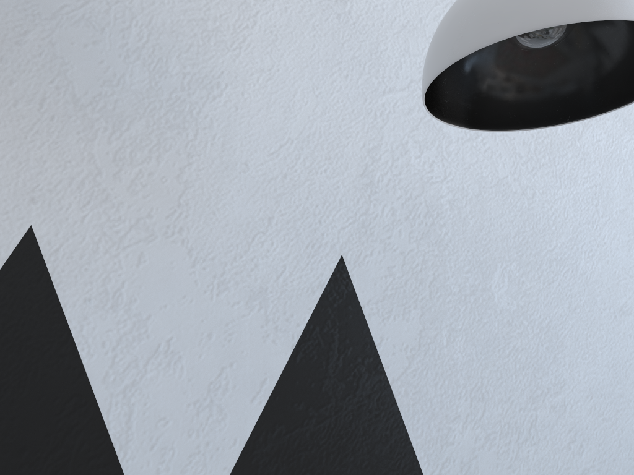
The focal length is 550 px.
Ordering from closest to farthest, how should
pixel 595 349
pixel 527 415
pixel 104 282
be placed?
pixel 104 282 < pixel 527 415 < pixel 595 349

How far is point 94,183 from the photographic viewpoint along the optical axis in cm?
55

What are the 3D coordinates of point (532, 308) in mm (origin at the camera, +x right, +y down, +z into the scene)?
(276, 85, 703)

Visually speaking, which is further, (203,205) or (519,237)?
(519,237)

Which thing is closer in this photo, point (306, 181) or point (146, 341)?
point (146, 341)

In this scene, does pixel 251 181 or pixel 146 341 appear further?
pixel 251 181

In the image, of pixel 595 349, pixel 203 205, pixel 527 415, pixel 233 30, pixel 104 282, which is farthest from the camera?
pixel 595 349

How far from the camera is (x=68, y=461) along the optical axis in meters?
0.51

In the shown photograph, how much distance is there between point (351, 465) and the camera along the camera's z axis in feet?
1.95

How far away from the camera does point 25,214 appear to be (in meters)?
0.52

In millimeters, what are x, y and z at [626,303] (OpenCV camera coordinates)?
(426, 85, 756)

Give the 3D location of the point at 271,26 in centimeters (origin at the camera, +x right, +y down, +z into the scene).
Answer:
(-5, -25, 64)

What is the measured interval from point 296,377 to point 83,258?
25cm

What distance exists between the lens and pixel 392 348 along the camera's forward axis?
0.63 m

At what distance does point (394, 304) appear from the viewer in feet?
2.10

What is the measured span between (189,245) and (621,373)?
59cm

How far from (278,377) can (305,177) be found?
223mm

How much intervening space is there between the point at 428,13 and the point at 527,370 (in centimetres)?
47

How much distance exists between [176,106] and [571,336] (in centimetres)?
57

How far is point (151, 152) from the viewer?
1.88 feet

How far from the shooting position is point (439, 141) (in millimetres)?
693

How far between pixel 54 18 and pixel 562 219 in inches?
25.8

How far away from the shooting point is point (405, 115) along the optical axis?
0.68 m
